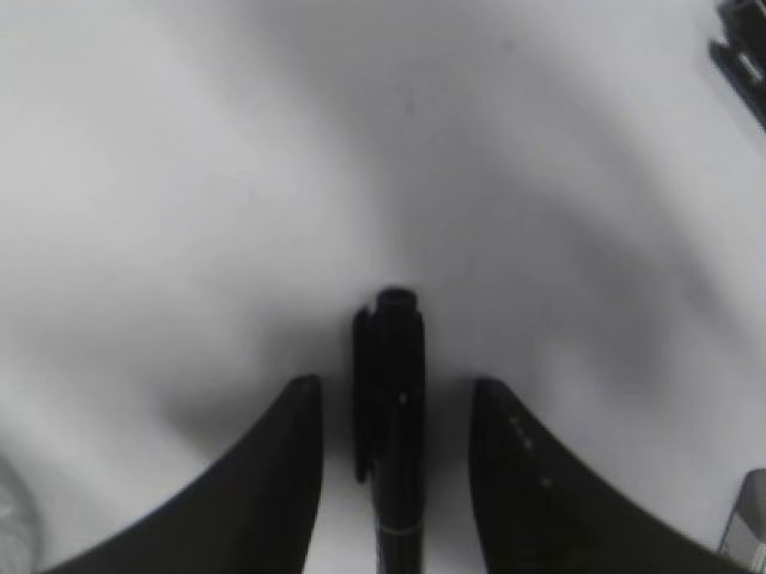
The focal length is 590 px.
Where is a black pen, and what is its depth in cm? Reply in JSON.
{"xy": [389, 337], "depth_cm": 10.8}
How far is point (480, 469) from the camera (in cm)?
10.9
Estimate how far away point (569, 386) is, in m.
0.12
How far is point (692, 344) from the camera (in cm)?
12.0
